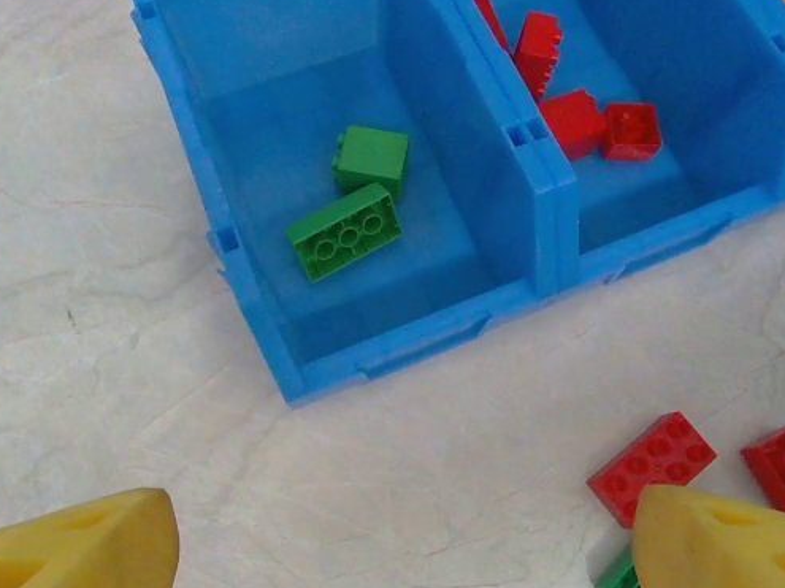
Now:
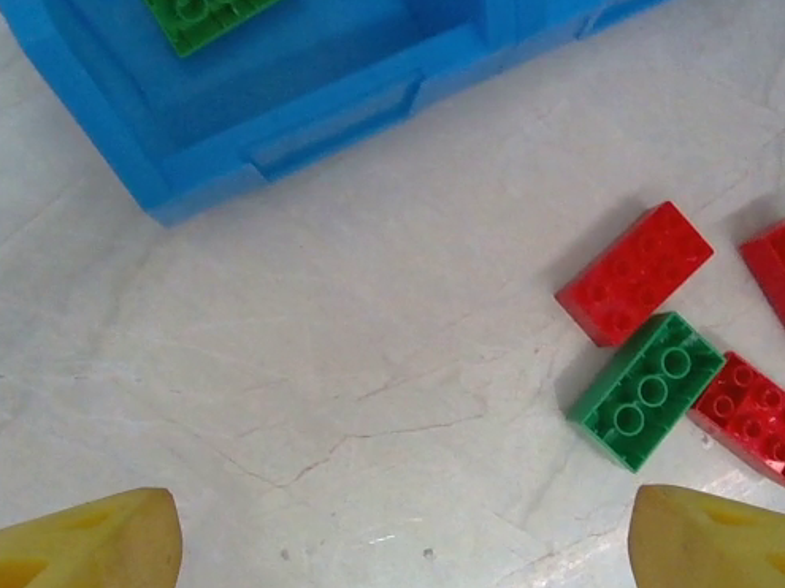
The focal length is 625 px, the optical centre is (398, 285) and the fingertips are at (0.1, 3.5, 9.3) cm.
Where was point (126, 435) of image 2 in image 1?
[241, 570]
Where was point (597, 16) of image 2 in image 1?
[620, 271]
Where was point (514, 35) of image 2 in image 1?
[556, 289]
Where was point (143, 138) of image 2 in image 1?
[293, 351]
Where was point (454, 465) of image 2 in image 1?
out of view
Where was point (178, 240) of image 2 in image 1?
[296, 415]
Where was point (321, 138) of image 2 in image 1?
[412, 353]
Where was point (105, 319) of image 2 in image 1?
[235, 474]
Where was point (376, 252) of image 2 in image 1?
[445, 437]
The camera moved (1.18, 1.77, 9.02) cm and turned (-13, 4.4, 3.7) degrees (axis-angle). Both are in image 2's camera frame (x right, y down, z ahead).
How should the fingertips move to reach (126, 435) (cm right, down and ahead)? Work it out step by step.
Same point in image 1: (241, 570)
Lens distortion: small
Without the rotation = (241, 570) rotated by (13, -4.4, -3.7) degrees = (216, 427)
Shift in x = 216 − 126 = 90 px
Pixels from centre = 216 − 398 = -182 px
Depth = (focal length × move right − pixels from centre × move ahead) / shift = (625 × 1.18 − (-182) × 9.02) / 90 = (737.5 − (-1641.64)) / 90 = 2379.14 / 90 = 26.4 cm
Right of the camera = (x − centre x) × depth / focal length = (126 − 398) × 26.4 / 625 = -11.5 cm
Down from the camera = (y − centre y) × depth / focal length = (435 − 285) × 26.4 / 625 = 6.3 cm
Offset = (right, down, depth) − fingertips = (-11.5, 6.3, 26.4) − (0.1, 3.5, 9.3) = (-11.6, 2.8, 17.1) cm
Would the fingertips close on that exact spot? no
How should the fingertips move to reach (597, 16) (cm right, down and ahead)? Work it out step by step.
Same point in image 1: (620, 271)
Lens distortion: small
Without the rotation = (620, 271) rotated by (13, -4.4, -3.7) degrees = (568, 115)
Shift in y = 115 − 16 = 99 px
Pixels from centre = 115 − 285 = -170 px
Depth = (focal length × move down − pixels from centre × move ahead) / shift = (625 × 1.77 − (-170) × 9.02) / 99 = (1106.25 − (-1533.4)) / 99 = 2639.65 / 99 = 26.7 cm
Right of the camera = (x − centre x) × depth / focal length = (597 − 398) × 26.7 / 625 = 8.5 cm
Down from the camera = (y − centre y) × depth / focal length = (16 − 285) × 26.7 / 625 = -11.5 cm
Offset = (right, down, depth) − fingertips = (8.5, -11.5, 26.7) − (0.1, 3.5, 9.3) = (8.4, -15.0, 17.4) cm
Would the fingertips close on that exact spot? no
